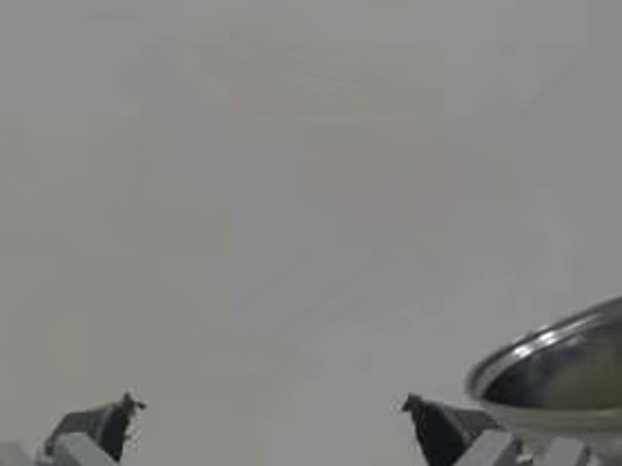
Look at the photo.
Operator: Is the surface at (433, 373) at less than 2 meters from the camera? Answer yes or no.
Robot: yes
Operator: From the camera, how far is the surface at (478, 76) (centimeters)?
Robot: 68.0 centimeters
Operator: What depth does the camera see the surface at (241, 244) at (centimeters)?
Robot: 65.9 centimeters
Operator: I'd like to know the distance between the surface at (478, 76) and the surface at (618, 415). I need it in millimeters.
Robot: 455 millimeters
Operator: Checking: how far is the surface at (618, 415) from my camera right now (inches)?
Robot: 10.9 inches
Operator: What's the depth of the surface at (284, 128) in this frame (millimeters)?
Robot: 663 millimeters
